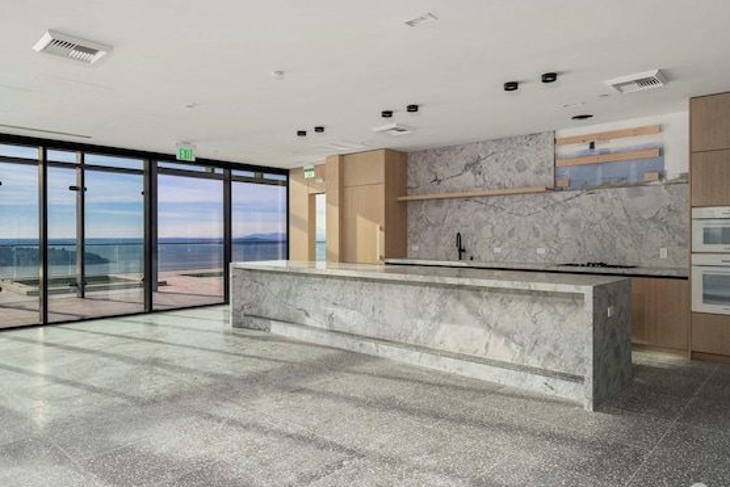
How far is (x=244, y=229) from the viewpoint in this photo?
382 inches

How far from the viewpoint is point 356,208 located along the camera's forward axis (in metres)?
8.27

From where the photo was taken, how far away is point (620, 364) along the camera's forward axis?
158 inches

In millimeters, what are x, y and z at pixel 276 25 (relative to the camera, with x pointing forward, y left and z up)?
(3227, 610, 1499)

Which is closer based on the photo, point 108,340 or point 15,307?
point 108,340

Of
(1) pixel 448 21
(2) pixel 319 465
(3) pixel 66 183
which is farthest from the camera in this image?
(3) pixel 66 183

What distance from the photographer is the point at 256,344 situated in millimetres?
5708

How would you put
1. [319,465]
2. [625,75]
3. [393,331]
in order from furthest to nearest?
[393,331]
[625,75]
[319,465]

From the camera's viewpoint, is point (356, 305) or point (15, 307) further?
point (15, 307)

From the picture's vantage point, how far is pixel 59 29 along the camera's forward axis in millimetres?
3259

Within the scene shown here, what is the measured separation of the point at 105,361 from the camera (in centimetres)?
501

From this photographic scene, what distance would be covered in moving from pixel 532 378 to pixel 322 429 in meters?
1.86

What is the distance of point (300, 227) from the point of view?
10.2 meters

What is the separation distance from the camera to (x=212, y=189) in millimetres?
9257

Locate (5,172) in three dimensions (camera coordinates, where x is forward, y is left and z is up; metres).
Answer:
(6.74, 5.13, 1.01)

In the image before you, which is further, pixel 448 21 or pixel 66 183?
pixel 66 183

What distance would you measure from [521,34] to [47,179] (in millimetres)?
6949

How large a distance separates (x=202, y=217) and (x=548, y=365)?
7.21 m

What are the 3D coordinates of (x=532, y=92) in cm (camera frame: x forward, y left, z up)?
(478, -170, 154)

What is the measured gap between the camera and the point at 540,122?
6086 millimetres

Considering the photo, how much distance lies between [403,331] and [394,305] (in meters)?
0.30

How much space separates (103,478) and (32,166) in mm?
6089

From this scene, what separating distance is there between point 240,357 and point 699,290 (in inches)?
192
